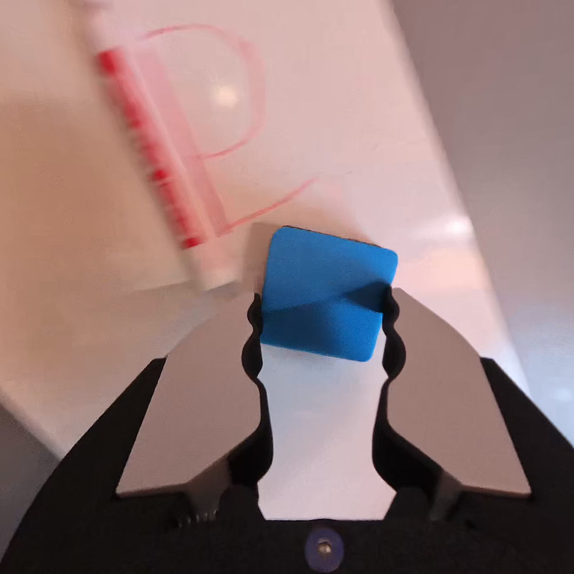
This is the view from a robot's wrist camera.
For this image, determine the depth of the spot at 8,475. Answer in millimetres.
187 millimetres

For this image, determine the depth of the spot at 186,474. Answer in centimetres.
6.3 centimetres

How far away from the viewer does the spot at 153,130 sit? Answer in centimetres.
14.3 centimetres

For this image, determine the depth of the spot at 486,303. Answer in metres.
0.152 metres

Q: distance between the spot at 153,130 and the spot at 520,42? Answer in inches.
5.8 inches

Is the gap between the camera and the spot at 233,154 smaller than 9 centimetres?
no

